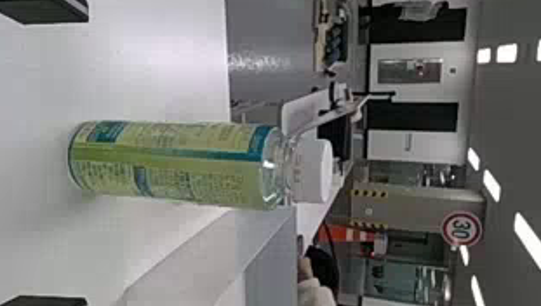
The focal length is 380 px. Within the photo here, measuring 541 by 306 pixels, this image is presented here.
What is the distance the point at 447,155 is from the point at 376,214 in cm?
232.4

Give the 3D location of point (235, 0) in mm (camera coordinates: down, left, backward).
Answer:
(-1047, 240, -2600)

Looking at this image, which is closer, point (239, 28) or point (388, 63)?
point (239, 28)

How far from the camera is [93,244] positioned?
0.288m

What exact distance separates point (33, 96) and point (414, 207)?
25.664ft

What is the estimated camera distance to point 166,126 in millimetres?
253

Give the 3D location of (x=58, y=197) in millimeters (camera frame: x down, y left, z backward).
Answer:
(31, 146, -257)

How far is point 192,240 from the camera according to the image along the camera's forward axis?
1.395 ft

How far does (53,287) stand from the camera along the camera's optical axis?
0.255 metres

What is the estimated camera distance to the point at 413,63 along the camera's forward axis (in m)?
8.192

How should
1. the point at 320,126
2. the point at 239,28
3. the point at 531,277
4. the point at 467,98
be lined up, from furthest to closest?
the point at 467,98 → the point at 531,277 → the point at 239,28 → the point at 320,126

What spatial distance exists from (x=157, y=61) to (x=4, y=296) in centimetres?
22.9

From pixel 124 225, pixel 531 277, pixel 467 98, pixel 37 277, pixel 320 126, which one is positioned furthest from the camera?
pixel 467 98

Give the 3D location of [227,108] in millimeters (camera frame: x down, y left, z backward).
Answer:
(-61, 60, -519)

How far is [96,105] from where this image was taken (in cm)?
28.8

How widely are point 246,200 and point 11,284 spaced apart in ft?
0.498

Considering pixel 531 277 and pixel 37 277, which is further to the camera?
pixel 531 277

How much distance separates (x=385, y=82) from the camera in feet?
27.909

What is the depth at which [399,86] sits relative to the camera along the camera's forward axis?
8.406 m

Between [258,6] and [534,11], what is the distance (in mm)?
4175

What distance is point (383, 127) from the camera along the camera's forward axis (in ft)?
28.816

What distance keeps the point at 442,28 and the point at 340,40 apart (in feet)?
12.696

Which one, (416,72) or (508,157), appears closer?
(508,157)
